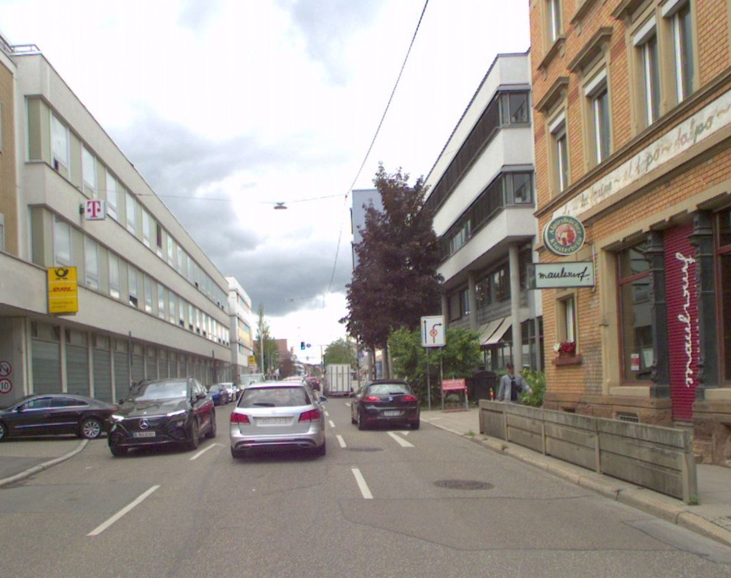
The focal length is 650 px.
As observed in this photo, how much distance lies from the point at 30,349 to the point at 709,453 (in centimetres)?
2144

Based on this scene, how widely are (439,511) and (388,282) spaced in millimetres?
28256

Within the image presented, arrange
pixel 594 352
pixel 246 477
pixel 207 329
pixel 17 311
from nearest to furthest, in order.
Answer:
1. pixel 246 477
2. pixel 594 352
3. pixel 17 311
4. pixel 207 329

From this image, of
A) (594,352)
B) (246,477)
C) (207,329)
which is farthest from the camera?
(207,329)

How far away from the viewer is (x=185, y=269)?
50206 mm

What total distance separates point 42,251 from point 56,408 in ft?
23.7

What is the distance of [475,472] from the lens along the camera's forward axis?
10.0 meters

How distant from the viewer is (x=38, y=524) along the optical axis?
22.5ft

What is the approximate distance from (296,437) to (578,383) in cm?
650

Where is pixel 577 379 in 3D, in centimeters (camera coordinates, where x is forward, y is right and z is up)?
(1425, 445, -197)

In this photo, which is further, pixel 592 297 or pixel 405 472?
pixel 592 297

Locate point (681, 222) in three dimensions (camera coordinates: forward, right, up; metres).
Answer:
(10.91, 4.85, 0.95)

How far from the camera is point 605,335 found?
42.6ft

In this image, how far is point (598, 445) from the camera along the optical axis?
9.20 metres

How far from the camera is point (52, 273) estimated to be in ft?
73.3

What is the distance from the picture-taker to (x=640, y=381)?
12.1 m

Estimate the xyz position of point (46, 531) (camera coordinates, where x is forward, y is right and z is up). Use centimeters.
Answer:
(658, -356, -264)

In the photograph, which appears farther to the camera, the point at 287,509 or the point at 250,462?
the point at 250,462

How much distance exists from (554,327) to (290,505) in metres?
9.75

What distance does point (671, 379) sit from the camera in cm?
1105

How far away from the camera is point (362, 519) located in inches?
266

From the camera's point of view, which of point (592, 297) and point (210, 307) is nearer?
point (592, 297)

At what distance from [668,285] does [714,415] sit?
8.33 feet
